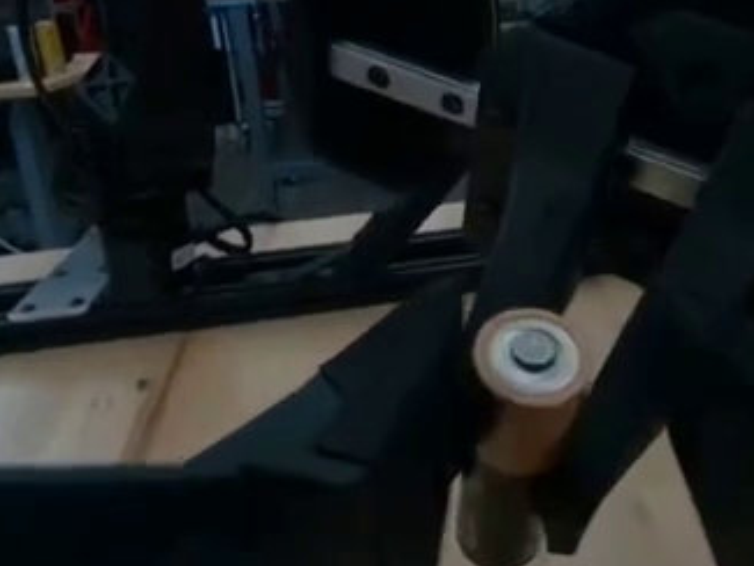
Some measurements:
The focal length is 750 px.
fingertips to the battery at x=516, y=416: 0.9 in.
